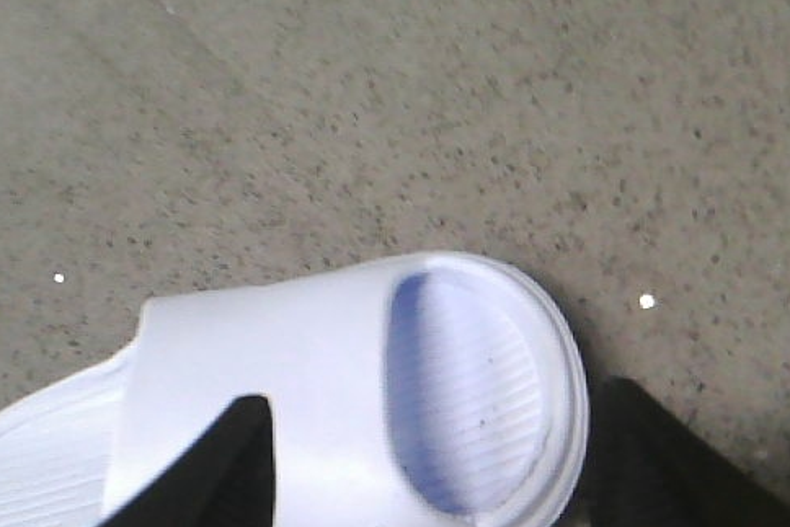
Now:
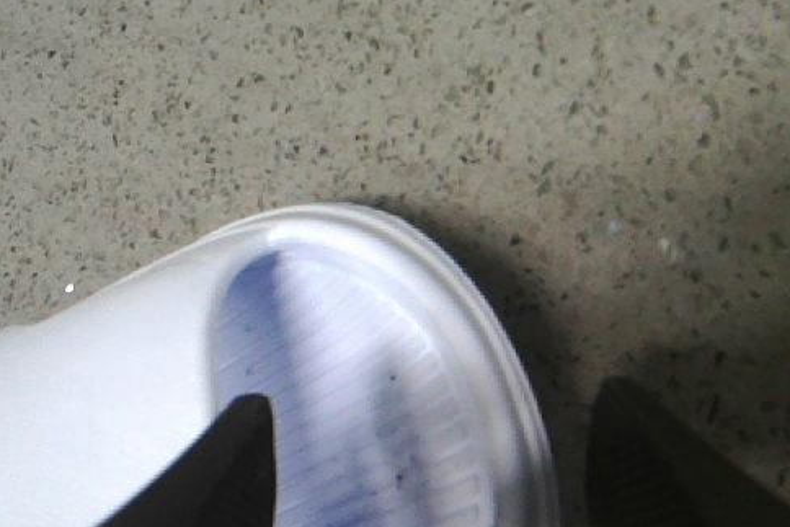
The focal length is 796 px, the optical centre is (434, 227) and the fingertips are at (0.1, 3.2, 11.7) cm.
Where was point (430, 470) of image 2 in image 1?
[506, 414]
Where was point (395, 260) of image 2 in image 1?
[511, 284]
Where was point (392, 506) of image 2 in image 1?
[475, 438]
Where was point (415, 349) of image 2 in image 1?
[512, 342]
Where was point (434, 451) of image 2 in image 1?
[512, 402]
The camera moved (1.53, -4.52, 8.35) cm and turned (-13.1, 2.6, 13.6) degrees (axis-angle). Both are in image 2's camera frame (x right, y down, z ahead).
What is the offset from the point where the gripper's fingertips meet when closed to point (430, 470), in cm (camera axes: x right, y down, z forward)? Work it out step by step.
Match in image 1: (506, 414)
Lens distortion: small
With the camera's turn undone = (506, 414) rotated by (13.1, -2.6, -13.6) degrees = (488, 213)
Shift in y = 213 - 470 = -257 px
Pixels from centre = 213 - 227 = -14 px
Depth = (focal length × move down - pixels from centre × move ahead) / shift = (796 × (-4.52) - (-14) × 8.35) / (-257) = (-3597.92 - (-116.9)) / (-257) = -3481.02 / (-257) = 13.5 cm
Right of the camera = (x - centre x) × depth / focal length = (430 - 434) × 13.5 / 796 = -0.1 cm
Down from the camera = (y - centre y) × depth / focal length = (470 - 227) × 13.5 / 796 = 4.1 cm
From the fingertips = (right, down, depth) - fingertips = (-0.1, 4.1, 13.5) - (0.1, 3.2, 11.7) = (-0.2, 0.9, 1.8) cm
Between the fingers? maybe
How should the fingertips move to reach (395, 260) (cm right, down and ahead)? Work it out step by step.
Match in image 1: (511, 284)
Lens distortion: small
With the camera's turn undone = (511, 284) rotated by (13.1, -2.6, -13.6) degrees = (465, 87)
Shift in y = 87 - 260 = -173 px
Pixels from centre = 87 - 227 = -140 px
Depth = (focal length × move down - pixels from centre × move ahead) / shift = (796 × (-4.52) - (-140) × 8.35) / (-173) = (-3597.92 - (-1169)) / (-173) = -2428.92 / (-173) = 14.0 cm
Right of the camera = (x - centre x) × depth / focal length = (395 - 434) × 14.0 / 796 = -0.7 cm
Down from the camera = (y - centre y) × depth / focal length = (260 - 227) × 14.0 / 796 = 0.6 cm
From the fingertips = (right, down, depth) - fingertips = (-0.7, 0.6, 14.0) - (0.1, 3.2, 11.7) = (-0.8, -2.6, 2.3) cm
Between the fingers? no
